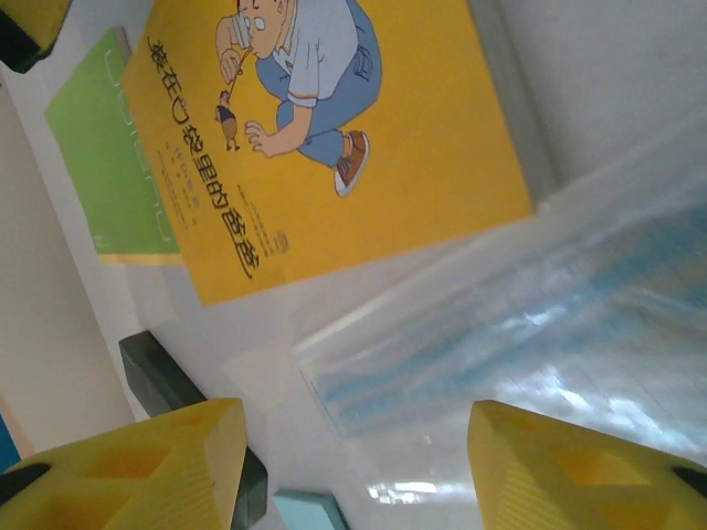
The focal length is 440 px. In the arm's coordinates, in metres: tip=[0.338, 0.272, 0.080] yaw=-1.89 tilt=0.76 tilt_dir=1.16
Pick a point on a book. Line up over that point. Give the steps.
Book: at (331, 122)
Going straight down, the gripper lands at: (498, 313)
Gap right in the picture ≈ -0.061 m
Gap up in the picture ≈ 0.055 m
Picture right, in the arm's axes = (cos(yaw), sin(yaw)) = (cos(-1.89), sin(-1.89)) = (-0.314, -0.949)
Picture up, in the arm's axes = (-sin(yaw), cos(yaw)) = (0.949, -0.314)
Move = gap right × picture right + gap up × picture up = -0.061 × (-0.314, -0.949) + 0.055 × (0.949, -0.314) = (0.071, 0.041) m
New position = tip + move = (0.338, 0.272) + (0.071, 0.041) = (0.409, 0.313) m
Distance to move = √(0.071² + 0.041²) = 0.082 m
Lined up before the move (within 0.02 m)? 0.082 ≥ 0.02, so no
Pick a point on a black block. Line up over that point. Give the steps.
Black block: at (166, 375)
Going straight down, the gripper lands at: (498, 313)
Gap right in the picture ≈ -0.276 m
Gap up in the picture ≈ -0.167 m
Picture right, in the arm's axes = (cos(yaw), sin(yaw)) = (cos(-1.89), sin(-1.89)) = (-0.314, -0.949)
Picture up, in the arm's axes = (-sin(yaw), cos(yaw)) = (0.949, -0.314)
Move = gap right × picture right + gap up × picture up = -0.276 × (-0.314, -0.949) + (-0.167) × (0.949, -0.314) = (-0.072, 0.314) m
New position = tip + move = (0.338, 0.272) + (-0.072, 0.314) = (0.266, 0.586) m
Distance to move = √((-0.072)² + 0.314²) = 0.322 m
Lined up before the move (within 0.02 m)? 0.322 ≥ 0.02, so no
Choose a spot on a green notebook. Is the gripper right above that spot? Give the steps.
Green notebook: at (99, 166)
Going straight down, the gripper lands at: (498, 313)
Gap right in the picture ≈ -0.346 m
Gap up in the picture ≈ 0.002 m
Picture right, in the arm's axes = (cos(yaw), sin(yaw)) = (cos(-1.89), sin(-1.89)) = (-0.314, -0.949)
Picture up, in the arm's axes = (-sin(yaw), cos(yaw)) = (0.949, -0.314)
Move = gap right × picture right + gap up × picture up = -0.346 × (-0.314, -0.949) + 0.002 × (0.949, -0.314) = (0.111, 0.328) m
New position = tip + move = (0.338, 0.272) + (0.111, 0.328) = (0.449, 0.600) m
Distance to move = √(0.111² + 0.328²) = 0.346 m
Lined up (within 0.02 m)? 0.346 ≥ 0.02, so no
